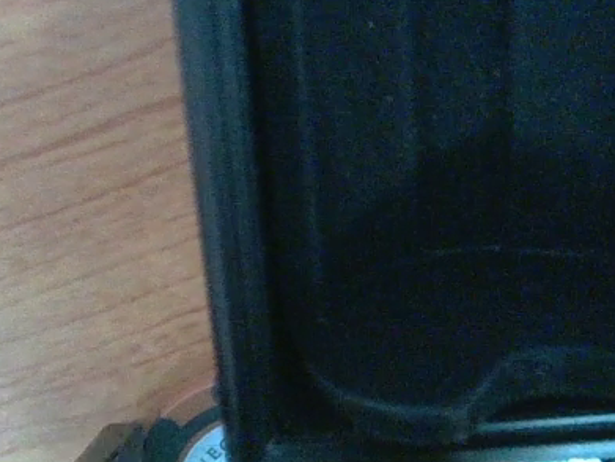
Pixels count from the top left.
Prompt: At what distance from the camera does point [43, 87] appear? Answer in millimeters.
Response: 84 mm

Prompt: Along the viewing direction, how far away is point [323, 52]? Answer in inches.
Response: 2.6 in

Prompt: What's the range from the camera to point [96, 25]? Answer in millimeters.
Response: 82 mm

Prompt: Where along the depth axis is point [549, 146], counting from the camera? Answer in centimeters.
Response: 7.4 cm

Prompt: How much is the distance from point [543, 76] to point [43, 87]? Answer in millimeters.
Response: 65 mm

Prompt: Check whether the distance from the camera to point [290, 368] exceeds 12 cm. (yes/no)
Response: no

